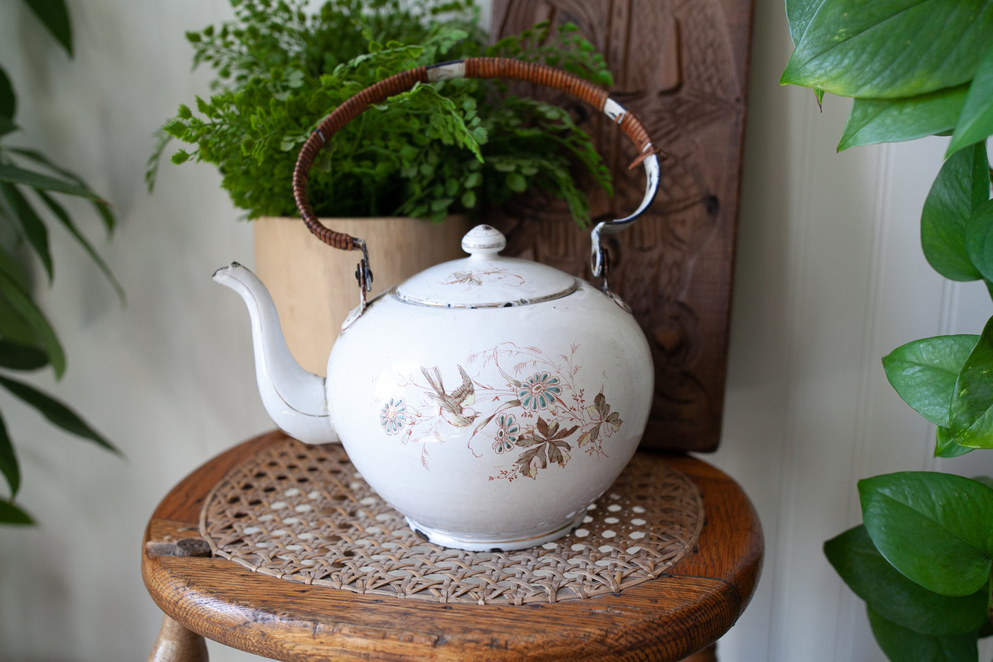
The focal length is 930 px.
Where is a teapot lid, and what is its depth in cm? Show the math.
Pixel: (484, 278)
Edges: (397, 287), (574, 278)
Size in pixels = sqrt((574 - 397)^2 + (287 - 278)^2) = 177 px
Actual size: about 9.6 cm
Depth = focal length * actual size / size in pixels = 930 * 9.6 / 177 = 50.4 cm
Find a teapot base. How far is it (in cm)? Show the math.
Pixel: (491, 539)
Edges: (411, 530), (582, 520)
Size in pixels = sqrt((582 - 411)^2 + (530 - 520)^2) = 171 px
Actual size: about 9.5 cm
Depth = focal length * actual size / size in pixels = 930 * 9.5 / 171 = 51.7 cm
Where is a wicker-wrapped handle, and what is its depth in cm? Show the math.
Pixel: (472, 73)
Edges: (302, 147), (638, 124)
Size in pixels = sqrt((638 - 302)^2 + (147 - 124)^2) = 337 px
Actual size: about 20.0 cm
Depth = focal length * actual size / size in pixels = 930 * 20.0 / 337 = 55.2 cm
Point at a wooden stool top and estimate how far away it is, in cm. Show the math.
Pixel: (450, 626)
Edges: (147, 586), (748, 597)
Size in pixels = sqrt((748 - 147)^2 + (597 - 586)^2) = 601 px
Actual size: about 29.5 cm
Depth = focal length * actual size / size in pixels = 930 * 29.5 / 601 = 45.6 cm
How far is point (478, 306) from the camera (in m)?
0.48
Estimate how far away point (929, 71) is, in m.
0.39
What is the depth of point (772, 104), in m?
0.67
